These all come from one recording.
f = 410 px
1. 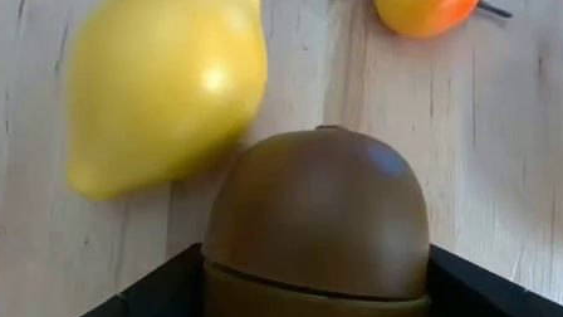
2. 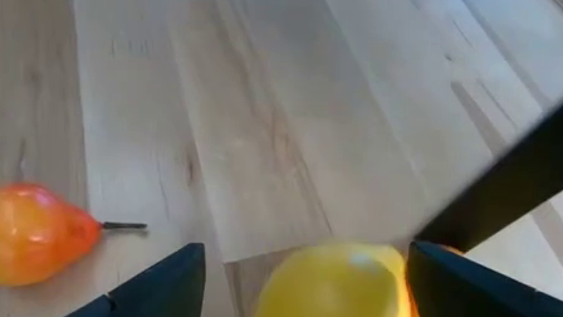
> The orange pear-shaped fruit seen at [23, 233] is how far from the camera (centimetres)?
11.9 centimetres.
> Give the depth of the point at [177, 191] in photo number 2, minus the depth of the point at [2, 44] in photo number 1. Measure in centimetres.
4.4 centimetres.
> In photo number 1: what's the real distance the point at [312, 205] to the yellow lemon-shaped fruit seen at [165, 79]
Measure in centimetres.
3.8 centimetres.
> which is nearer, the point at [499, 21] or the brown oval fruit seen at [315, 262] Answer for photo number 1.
The brown oval fruit seen at [315, 262].
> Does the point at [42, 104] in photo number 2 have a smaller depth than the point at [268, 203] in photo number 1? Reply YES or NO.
NO.
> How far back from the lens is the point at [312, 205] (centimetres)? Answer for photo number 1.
7.6 centimetres.
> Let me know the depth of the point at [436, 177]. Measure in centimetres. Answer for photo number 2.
18.2 centimetres.
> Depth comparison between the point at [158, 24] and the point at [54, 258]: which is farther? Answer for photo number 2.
The point at [158, 24].
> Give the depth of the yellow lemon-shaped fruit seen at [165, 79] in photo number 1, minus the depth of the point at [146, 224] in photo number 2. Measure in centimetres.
-6.9 centimetres.
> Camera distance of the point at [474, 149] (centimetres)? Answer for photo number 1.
13.5 centimetres.
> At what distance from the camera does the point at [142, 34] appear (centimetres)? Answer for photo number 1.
8.4 centimetres.
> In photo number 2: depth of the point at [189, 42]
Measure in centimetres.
20.9 centimetres.
